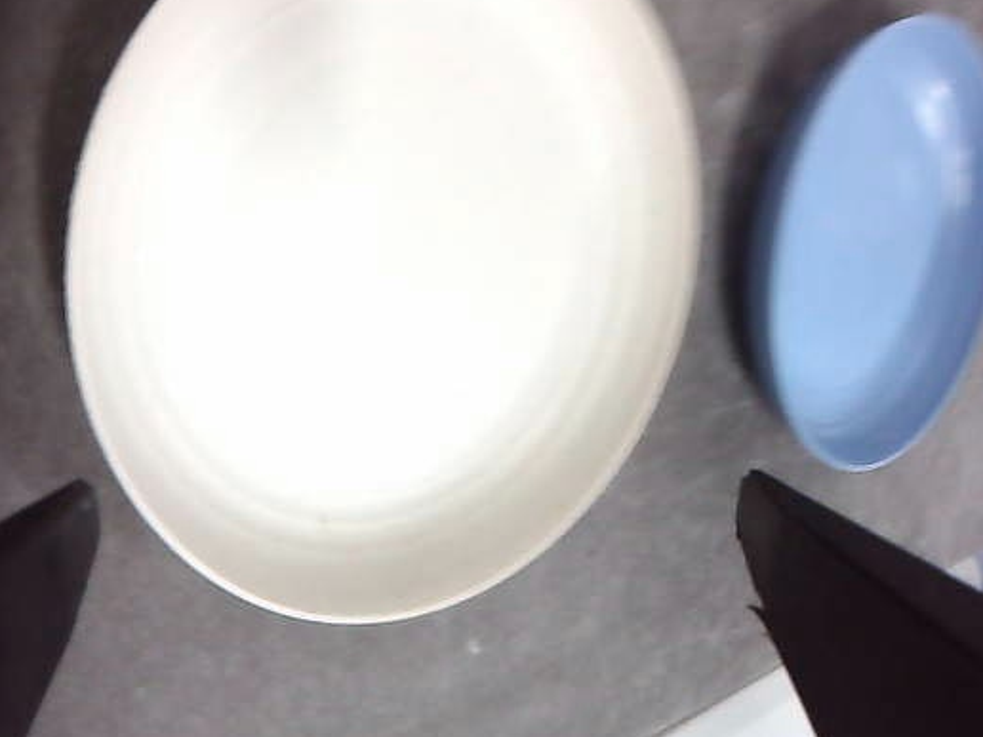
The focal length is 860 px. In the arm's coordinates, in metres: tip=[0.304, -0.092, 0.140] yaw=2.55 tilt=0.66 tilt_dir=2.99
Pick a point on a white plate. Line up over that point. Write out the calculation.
White plate: pixel (380, 223)
Where the gripper would land: (159, 375)
Offset right in the picture ≈ 0.066 m
Offset up in the picture ≈ 0.037 m
Picture right, in the arm's axes = (cos(yaw), sin(yaw)) = (cos(2.55), sin(2.55)) = (-0.830, 0.558)
Picture up, in the arm's axes = (-sin(yaw), cos(yaw)) = (-0.558, -0.830)
Move = offset right × picture right + offset up × picture up = 0.066 × (-0.830, 0.558) + 0.037 × (-0.558, -0.830) = (-0.075, 0.006) m
Goal = tip + move = (0.304, -0.092) + (-0.075, 0.006) = (0.229, -0.086) m
Length of the move = √((-0.075)² + 0.006²) = 0.075 m
Lined up before the move (within 0.02 m)? 0.075 ≥ 0.02, so no
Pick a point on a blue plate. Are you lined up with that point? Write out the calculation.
Blue plate: pixel (894, 242)
Where the gripper would land: (159, 375)
Offset right in the picture ≈ 0.352 m
Offset up in the picture ≈ 0.023 m
Picture right, in the arm's axes = (cos(yaw), sin(yaw)) = (cos(2.55), sin(2.55)) = (-0.830, 0.558)
Picture up, in the arm's axes = (-sin(yaw), cos(yaw)) = (-0.558, -0.830)
Move = offset right × picture right + offset up × picture up = 0.352 × (-0.830, 0.558) + 0.023 × (-0.558, -0.830) = (-0.305, 0.177) m
Goal = tip + move = (0.304, -0.092) + (-0.305, 0.177) = (-0.001, 0.085) m
Length of the move = √((-0.305)² + 0.177²) = 0.353 m
Lined up (within 0.02 m)? 0.353 ≥ 0.02, so no
